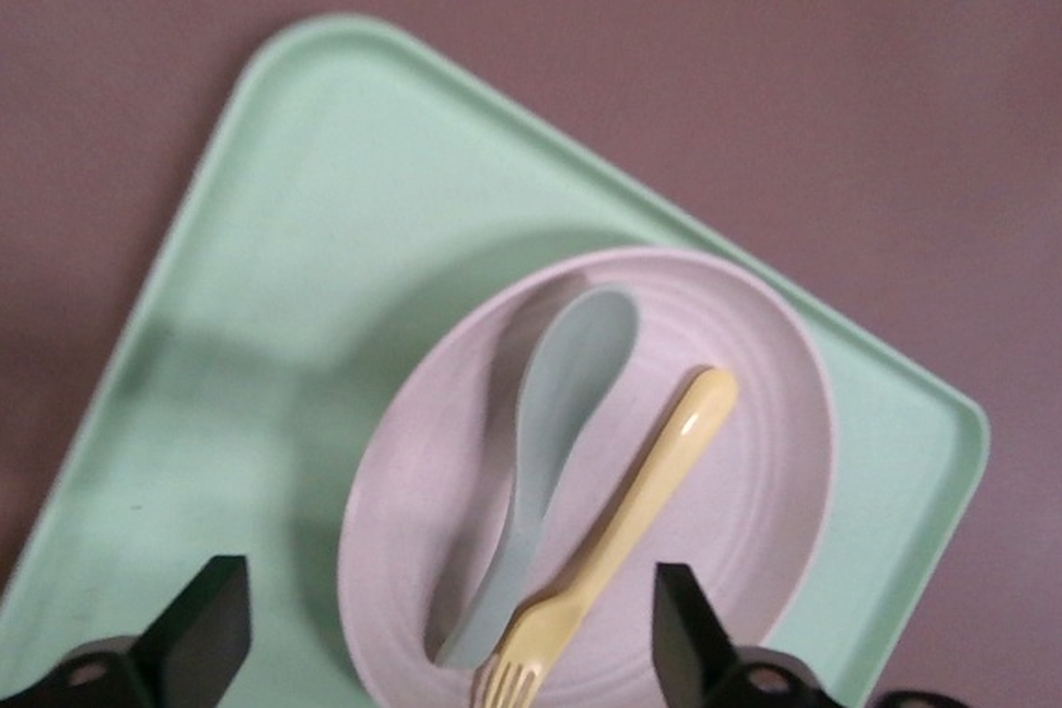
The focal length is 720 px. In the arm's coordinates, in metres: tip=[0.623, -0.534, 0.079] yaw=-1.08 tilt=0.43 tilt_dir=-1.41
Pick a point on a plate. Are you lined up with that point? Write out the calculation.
Plate: pixel (427, 503)
Where the gripper would land: (381, 496)
Error right in the image: about 0.016 m
Error up in the image: about -0.008 m
Image right, in the arm's axes = (cos(yaw), sin(yaw)) = (cos(-1.08), sin(-1.08)) = (0.471, -0.882)
Image up, in the arm's axes = (-sin(yaw), cos(yaw)) = (0.882, 0.471)
Move = error right * image right + error up * image up = 0.016 * (0.471, -0.882) + (-0.008) * (0.882, 0.471) = (0.000, -0.018) m
New position = tip + move = (0.623, -0.534) + (0.000, -0.018) = (0.623, -0.552) m
Length of the move = sqrt(0.000^2 + (-0.018)^2) = 0.018 m
Lined up (within 0.02 m)? 0.018 < 0.02, so yes
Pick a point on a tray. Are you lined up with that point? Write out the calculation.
Tray: pixel (373, 191)
Where the gripper would land: (381, 496)
Error right in the image: about 0.005 m
Error up in the image: about 0.092 m
Image right, in the arm's axes = (cos(yaw), sin(yaw)) = (cos(-1.08), sin(-1.08)) = (0.471, -0.882)
Image up, in the arm's axes = (-sin(yaw), cos(yaw)) = (0.882, 0.471)
Move = error right * image right + error up * image up = 0.005 * (0.471, -0.882) + 0.092 * (0.882, 0.471) = (0.083, 0.039) m
New position = tip + move = (0.623, -0.534) + (0.083, 0.039) = (0.706, -0.495) m
Length of the move = sqrt(0.083^2 + 0.039^2) = 0.092 m
Lined up (within 0.02 m)? 0.092 >= 0.02, so no
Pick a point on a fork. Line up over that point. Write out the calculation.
Fork: pixel (547, 623)
Where the gripper would land: (381, 496)
Error right in the image: about 0.060 m
Error up in the image: about -0.065 m
Image right, in the arm's axes = (cos(yaw), sin(yaw)) = (cos(-1.08), sin(-1.08)) = (0.471, -0.882)
Image up, in the arm's axes = (-sin(yaw), cos(yaw)) = (0.882, 0.471)
Move = error right * image right + error up * image up = 0.060 * (0.471, -0.882) + (-0.065) * (0.882, 0.471) = (-0.029, -0.084) m
New position = tip + move = (0.623, -0.534) + (-0.029, -0.084) = (0.594, -0.618) m
Length of the move = sqrt((-0.029)^2 + (-0.084)^2) = 0.089 m
Lined up before moving (within 0.02 m)? 0.089 >= 0.02, so no
